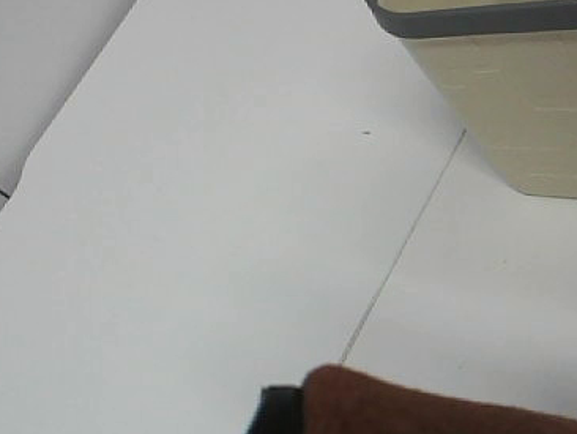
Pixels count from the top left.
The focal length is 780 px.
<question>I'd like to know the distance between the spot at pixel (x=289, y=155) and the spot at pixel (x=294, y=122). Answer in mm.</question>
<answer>~42 millimetres.</answer>
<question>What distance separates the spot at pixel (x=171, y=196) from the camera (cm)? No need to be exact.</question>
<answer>~82 centimetres.</answer>
